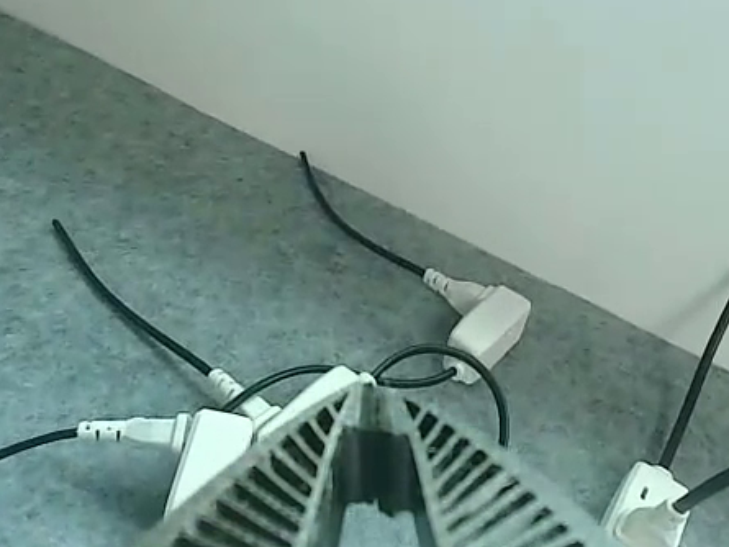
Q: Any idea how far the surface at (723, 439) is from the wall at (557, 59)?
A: 275 mm
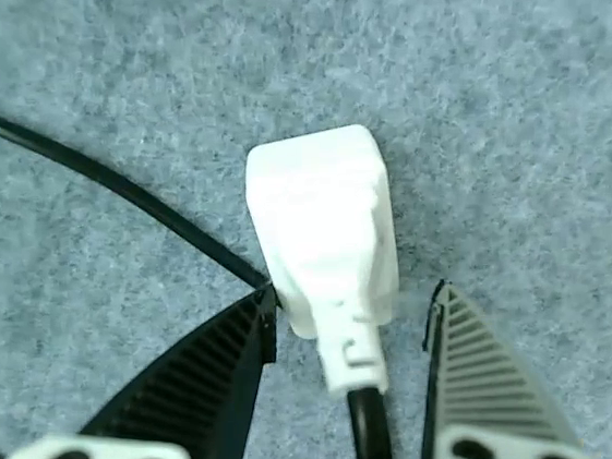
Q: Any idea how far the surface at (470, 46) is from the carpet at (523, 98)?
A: 19 mm
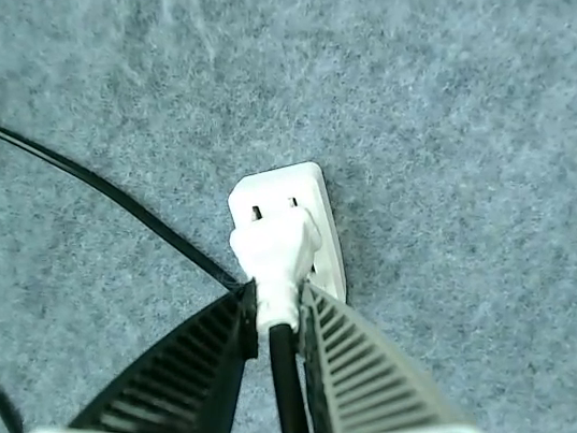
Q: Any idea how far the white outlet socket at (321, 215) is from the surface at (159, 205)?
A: 54 mm
